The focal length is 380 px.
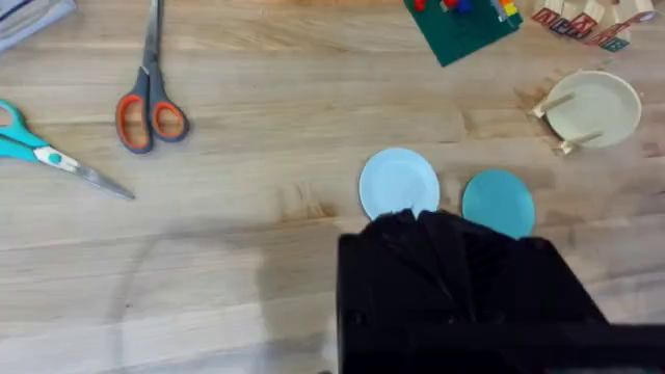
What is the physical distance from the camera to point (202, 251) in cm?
44.7

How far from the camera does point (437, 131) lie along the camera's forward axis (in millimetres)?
542

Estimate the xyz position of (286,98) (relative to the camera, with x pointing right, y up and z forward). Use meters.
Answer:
(-0.057, 0.123, 0.500)

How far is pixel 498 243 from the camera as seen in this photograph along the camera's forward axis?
160mm

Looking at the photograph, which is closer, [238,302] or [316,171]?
[238,302]

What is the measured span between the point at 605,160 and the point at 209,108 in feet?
1.99

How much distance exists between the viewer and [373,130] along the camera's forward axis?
0.52 m

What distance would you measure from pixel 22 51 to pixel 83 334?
330 mm

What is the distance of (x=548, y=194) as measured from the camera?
0.57m

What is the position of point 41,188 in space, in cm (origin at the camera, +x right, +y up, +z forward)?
(-32.0, 0.3, 42.0)

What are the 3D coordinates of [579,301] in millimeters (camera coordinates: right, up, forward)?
(87, -39, 132)

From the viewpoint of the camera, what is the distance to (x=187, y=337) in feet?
1.41

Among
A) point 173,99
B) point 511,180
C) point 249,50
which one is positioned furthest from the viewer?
point 511,180

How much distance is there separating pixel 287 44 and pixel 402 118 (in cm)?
18.9

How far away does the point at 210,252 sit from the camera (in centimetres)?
44.8

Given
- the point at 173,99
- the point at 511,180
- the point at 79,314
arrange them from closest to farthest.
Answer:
the point at 79,314, the point at 173,99, the point at 511,180

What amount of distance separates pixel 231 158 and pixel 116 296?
0.20 m

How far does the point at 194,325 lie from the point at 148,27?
1.199 ft

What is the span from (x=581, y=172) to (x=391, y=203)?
32.2 cm

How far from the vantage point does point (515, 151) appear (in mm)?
566

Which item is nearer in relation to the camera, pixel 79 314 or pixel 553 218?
pixel 79 314

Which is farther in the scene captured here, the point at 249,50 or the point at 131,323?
the point at 249,50

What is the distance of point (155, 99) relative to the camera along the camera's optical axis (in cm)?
45.2
